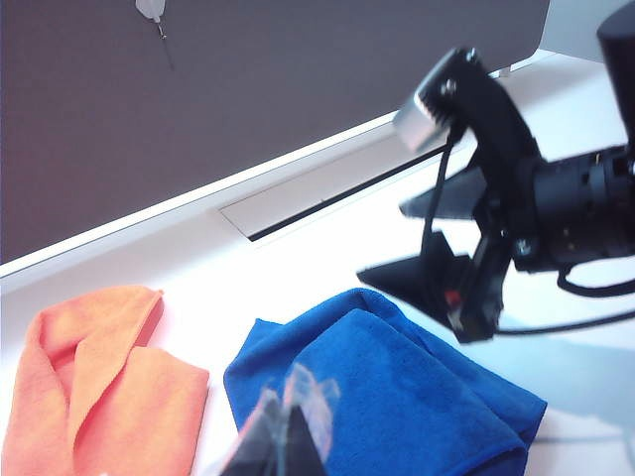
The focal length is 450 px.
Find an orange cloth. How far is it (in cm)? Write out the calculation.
Pixel: (109, 406)
Endpoints: (16, 381), (206, 381)
Apparent size = 206 - 16 = 190 px
True size ≈ 16.3 cm
Distance = focal length × true size / apparent size = 450 × 16.3 / 190 = 38.6 cm
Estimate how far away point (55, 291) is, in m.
0.503
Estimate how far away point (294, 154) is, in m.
0.704
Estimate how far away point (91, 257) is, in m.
0.546
